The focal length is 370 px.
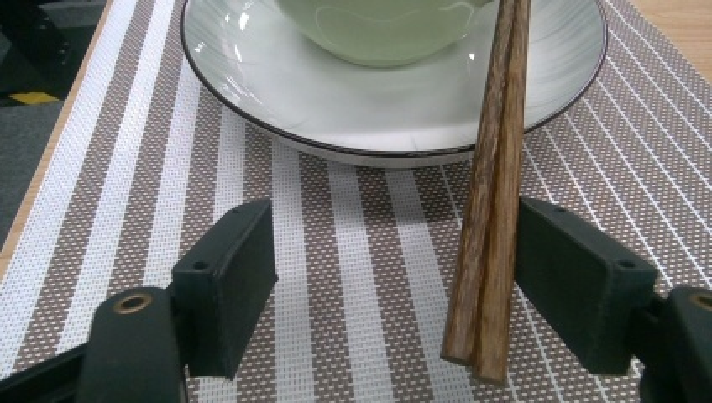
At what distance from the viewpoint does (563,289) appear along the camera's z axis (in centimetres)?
7.5

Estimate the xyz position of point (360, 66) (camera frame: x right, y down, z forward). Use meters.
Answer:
(0.001, -0.063, 0.170)

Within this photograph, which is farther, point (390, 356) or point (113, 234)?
point (113, 234)

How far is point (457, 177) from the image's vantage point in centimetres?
14.6

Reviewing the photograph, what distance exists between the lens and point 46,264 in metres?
0.127

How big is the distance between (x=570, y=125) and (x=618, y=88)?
0.039m

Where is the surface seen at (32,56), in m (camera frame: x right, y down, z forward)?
(-0.970, -0.434, 1.083)

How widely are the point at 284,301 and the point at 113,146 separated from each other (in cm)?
10.5

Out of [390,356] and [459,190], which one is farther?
[459,190]

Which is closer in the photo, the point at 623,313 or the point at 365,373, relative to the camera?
the point at 623,313

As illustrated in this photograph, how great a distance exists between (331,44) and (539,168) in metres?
0.100

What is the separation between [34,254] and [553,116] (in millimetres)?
185

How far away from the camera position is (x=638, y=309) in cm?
6.4

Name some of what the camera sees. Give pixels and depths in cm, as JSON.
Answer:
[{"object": "white plate", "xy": [277, 93], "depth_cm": 16.0}, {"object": "striped placemat", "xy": [353, 252], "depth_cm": 12.9}]

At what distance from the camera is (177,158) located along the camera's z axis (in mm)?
152

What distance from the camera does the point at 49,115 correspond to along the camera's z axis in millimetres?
1007

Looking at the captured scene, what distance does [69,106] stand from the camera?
0.556 feet

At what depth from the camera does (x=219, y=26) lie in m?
0.168
